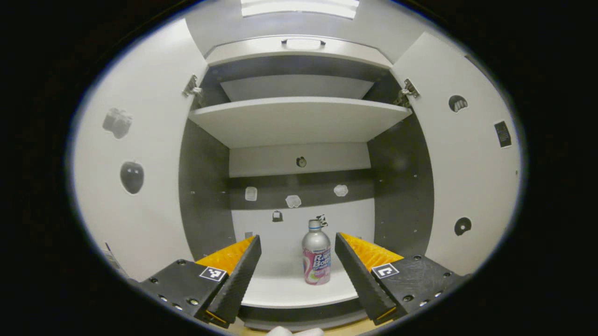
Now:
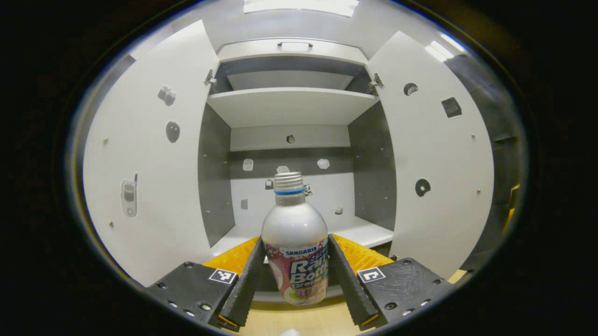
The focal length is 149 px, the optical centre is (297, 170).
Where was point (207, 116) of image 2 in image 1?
[194, 136]
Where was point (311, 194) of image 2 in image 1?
[327, 225]
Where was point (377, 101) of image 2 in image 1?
[409, 115]
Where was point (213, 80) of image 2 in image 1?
[197, 90]
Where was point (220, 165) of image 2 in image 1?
[216, 198]
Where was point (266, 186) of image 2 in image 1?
[274, 218]
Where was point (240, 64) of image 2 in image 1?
[235, 67]
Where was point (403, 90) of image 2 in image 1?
[448, 104]
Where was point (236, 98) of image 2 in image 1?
[229, 112]
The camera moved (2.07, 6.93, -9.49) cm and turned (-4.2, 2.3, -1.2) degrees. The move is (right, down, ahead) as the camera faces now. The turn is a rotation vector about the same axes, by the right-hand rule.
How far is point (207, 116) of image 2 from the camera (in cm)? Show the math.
In image 1: (194, 136)
Lens distortion: too large to triangulate
Estimated depth ≈ 31.9 cm
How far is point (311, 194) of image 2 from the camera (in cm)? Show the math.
In image 1: (327, 225)
Lens distortion: too large to triangulate
Estimated depth ≈ 55.3 cm
